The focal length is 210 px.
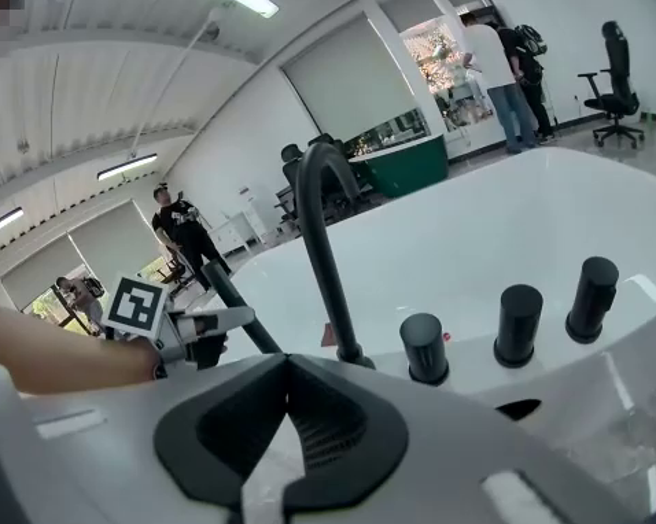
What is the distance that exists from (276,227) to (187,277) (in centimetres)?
241.5

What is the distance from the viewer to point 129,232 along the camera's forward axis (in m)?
3.210

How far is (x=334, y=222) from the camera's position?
2.777 m

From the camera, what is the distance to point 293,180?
2.175 m

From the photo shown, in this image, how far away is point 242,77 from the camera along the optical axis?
242.5 centimetres

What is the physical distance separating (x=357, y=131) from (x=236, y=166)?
230.4 centimetres

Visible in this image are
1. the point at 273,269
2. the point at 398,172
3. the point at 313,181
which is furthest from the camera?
the point at 398,172

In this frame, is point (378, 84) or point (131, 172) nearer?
point (378, 84)

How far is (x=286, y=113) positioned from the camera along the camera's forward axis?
2.813 m

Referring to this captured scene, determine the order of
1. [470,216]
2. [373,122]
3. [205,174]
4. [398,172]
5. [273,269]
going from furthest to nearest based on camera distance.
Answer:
[205,174]
[373,122]
[398,172]
[273,269]
[470,216]

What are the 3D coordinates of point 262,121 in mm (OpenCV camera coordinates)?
(-1028, -2386, 2929)

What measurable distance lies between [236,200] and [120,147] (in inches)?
93.44

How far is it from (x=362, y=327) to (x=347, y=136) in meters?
3.061

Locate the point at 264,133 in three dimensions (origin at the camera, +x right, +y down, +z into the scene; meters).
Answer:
(-1.031, -2.208, 3.047)

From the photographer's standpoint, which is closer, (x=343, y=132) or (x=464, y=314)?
(x=464, y=314)

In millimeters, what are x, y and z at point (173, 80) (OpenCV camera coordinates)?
(-1882, -2371, 1626)

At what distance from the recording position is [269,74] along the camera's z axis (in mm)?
2466

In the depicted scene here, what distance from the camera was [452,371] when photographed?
217 millimetres

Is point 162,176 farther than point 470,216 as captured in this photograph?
Yes

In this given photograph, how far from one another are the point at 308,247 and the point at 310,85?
11.900 feet

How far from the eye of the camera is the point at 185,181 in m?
3.870

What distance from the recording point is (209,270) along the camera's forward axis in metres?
0.256

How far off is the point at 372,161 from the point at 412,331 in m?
2.483
